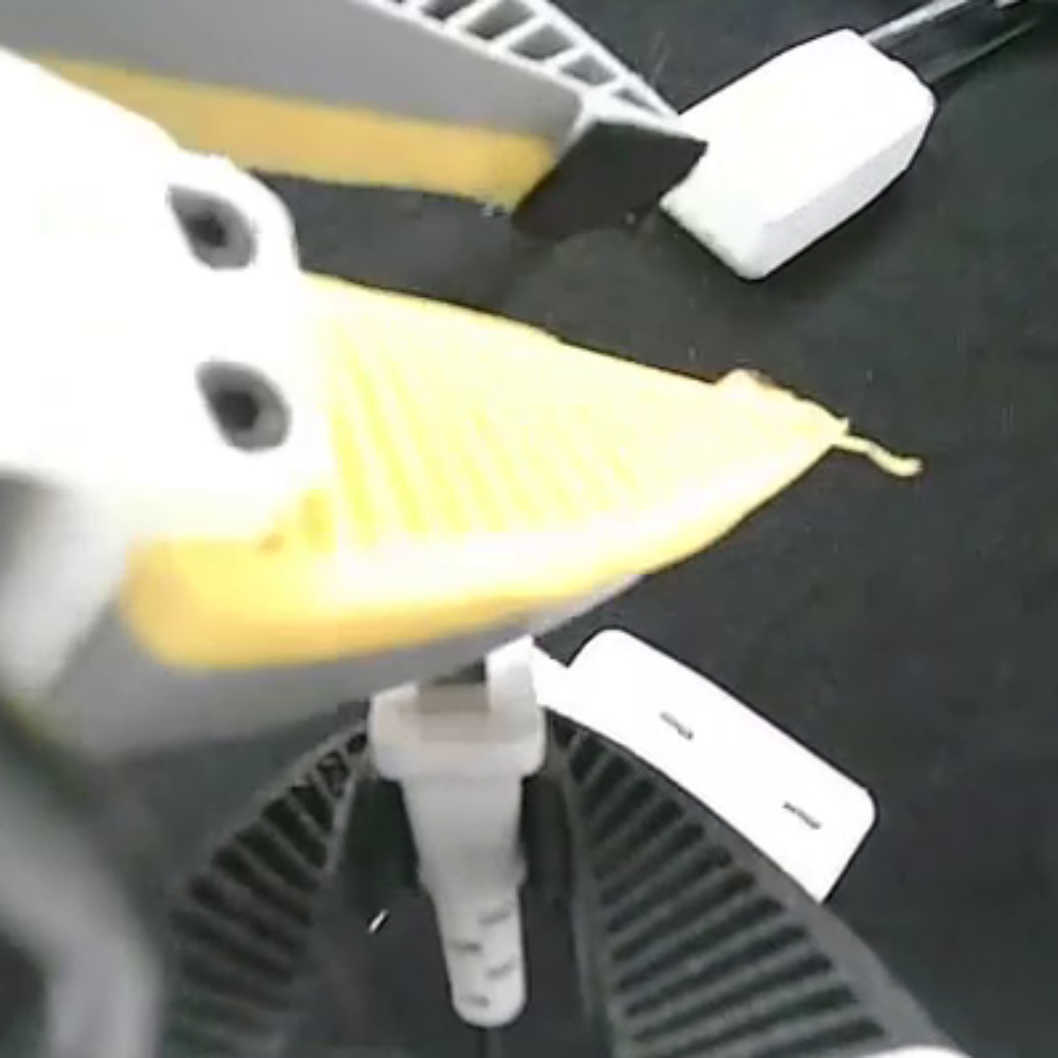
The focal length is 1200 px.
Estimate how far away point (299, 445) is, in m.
0.06
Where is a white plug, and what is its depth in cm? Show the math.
Location: (820, 128)
Edges: (746, 74), (845, 219)
Size in the image = √((845 - 746)² + (219 - 74)²) = 176 px
Actual size ≈ 3.3 cm
Depth = focal length · actual size / size in the image = 1200 · 3.3 / 176 = 22.5 cm
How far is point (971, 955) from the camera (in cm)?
18.3
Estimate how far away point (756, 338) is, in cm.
21.7
